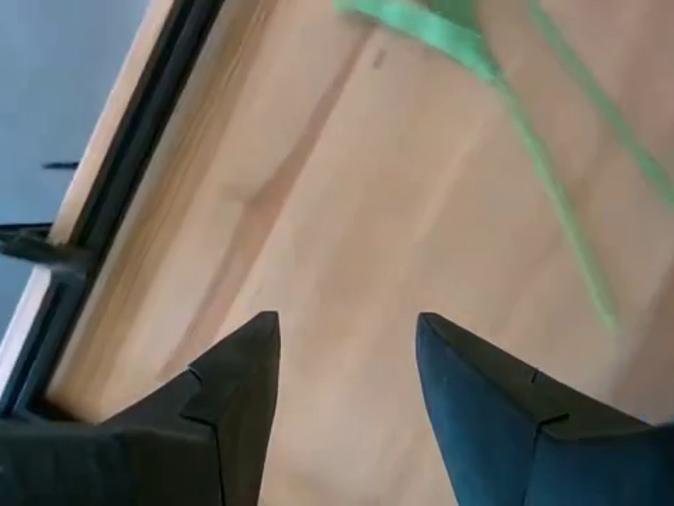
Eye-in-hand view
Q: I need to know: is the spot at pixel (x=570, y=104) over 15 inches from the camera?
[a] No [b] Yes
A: [a]
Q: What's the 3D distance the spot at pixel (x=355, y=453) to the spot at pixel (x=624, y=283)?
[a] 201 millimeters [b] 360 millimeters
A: [a]
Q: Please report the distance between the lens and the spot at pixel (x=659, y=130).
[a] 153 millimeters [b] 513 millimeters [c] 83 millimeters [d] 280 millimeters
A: [d]
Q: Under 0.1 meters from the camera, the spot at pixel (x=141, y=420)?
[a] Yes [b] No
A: [a]
